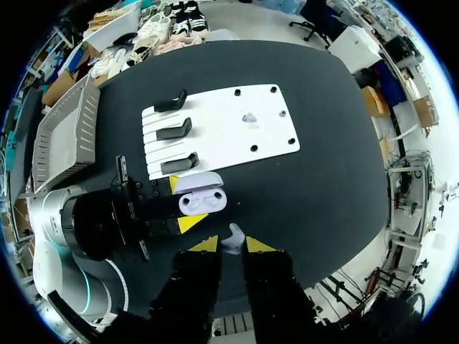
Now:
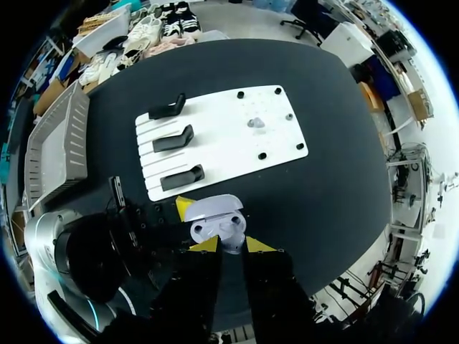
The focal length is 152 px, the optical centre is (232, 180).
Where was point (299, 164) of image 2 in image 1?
[291, 159]
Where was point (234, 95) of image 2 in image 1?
[231, 93]
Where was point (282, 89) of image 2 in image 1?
[277, 88]
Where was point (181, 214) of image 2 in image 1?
[172, 188]
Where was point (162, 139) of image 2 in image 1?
[164, 129]
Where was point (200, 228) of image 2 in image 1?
[187, 201]
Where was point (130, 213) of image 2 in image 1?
[131, 187]
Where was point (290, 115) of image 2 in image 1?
[284, 112]
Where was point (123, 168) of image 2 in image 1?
[129, 154]
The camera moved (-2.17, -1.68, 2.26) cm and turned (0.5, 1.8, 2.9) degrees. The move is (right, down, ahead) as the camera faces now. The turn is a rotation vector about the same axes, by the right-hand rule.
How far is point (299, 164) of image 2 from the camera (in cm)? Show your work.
Same point in image 1: (291, 159)
Lens distortion: too large to triangulate
Depth by eye ≈ 26.9 cm
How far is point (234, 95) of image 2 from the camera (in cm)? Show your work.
Same point in image 1: (231, 93)
Lens distortion: too large to triangulate
Depth by eye ≈ 24.8 cm
